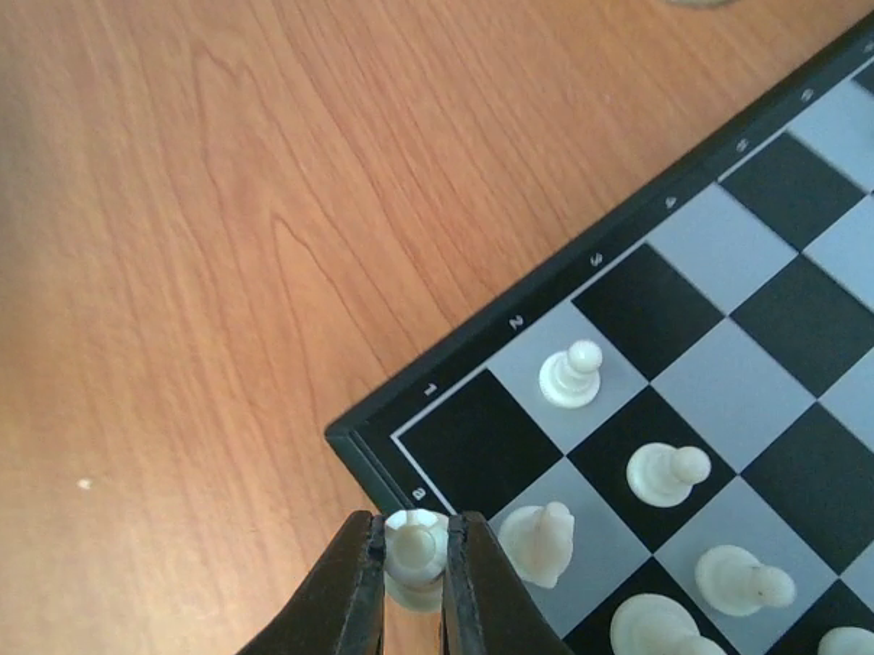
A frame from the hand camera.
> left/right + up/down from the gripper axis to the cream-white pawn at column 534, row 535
Move the gripper 27 mm right and 26 mm down.
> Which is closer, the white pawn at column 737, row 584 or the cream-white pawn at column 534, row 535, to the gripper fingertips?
The cream-white pawn — that one's closer.
